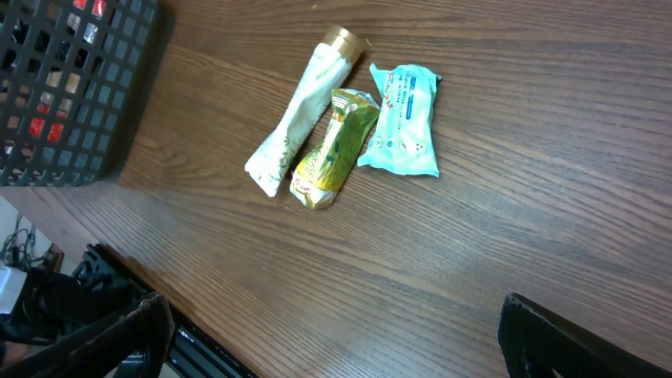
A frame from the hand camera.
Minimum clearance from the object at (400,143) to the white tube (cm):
3
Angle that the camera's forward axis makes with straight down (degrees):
25
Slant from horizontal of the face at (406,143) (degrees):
12
